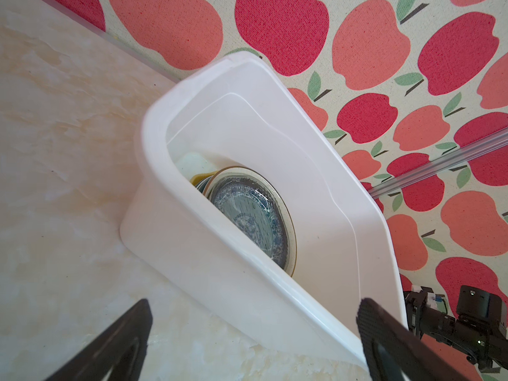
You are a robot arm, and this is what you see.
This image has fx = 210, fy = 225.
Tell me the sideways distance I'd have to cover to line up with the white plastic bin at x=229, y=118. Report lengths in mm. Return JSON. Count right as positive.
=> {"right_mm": -39}
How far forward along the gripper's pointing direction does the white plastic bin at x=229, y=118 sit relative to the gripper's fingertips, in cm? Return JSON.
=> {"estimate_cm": 25.7}
